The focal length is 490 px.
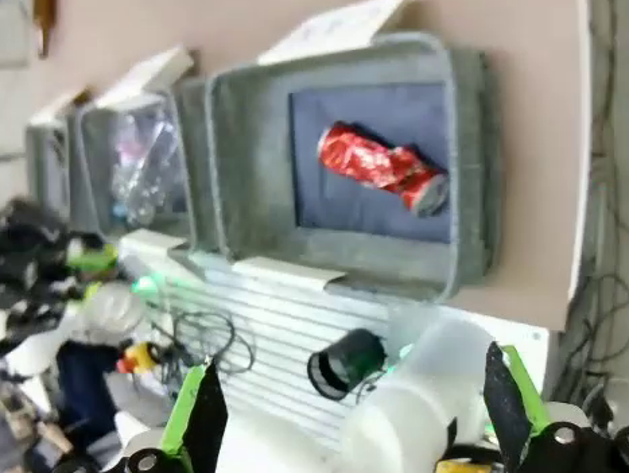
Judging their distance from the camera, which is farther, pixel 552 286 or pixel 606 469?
pixel 552 286

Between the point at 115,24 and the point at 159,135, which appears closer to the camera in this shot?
the point at 159,135

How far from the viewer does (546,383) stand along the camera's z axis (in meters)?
0.595

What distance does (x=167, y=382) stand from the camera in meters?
1.130

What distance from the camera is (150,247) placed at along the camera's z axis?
2.209 feet

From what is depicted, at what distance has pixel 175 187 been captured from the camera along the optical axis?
0.699 metres

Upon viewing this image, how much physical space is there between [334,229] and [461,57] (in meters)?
0.266

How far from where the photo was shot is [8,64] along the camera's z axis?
248.1cm

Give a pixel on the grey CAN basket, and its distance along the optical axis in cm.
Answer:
(470, 163), 37.5 cm

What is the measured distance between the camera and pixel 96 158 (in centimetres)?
75.8

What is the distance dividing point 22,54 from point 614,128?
3.091m

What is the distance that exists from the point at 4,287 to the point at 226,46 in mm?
412

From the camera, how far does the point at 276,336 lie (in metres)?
0.901

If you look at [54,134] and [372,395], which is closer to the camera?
[372,395]

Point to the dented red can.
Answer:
(381, 166)

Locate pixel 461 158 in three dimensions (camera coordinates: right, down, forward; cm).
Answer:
(11.2, -6.1, 36.4)

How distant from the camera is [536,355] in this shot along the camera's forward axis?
1.877ft

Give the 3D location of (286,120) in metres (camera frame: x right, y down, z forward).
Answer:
(-0.034, -0.136, 0.566)

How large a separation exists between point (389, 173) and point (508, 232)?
0.128m
